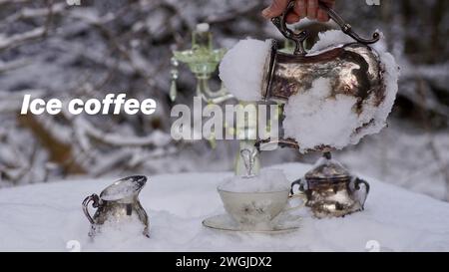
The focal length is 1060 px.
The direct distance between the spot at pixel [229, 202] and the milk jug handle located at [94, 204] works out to 0.2 m.
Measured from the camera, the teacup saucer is 1.6 m away.
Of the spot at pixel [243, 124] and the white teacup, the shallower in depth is the white teacup.
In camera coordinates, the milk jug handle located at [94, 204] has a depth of 1.6 m.
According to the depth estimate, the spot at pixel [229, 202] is 1.6 m from the camera.
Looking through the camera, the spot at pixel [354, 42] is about 1.6 m away.
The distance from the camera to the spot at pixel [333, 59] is 1.6 m.
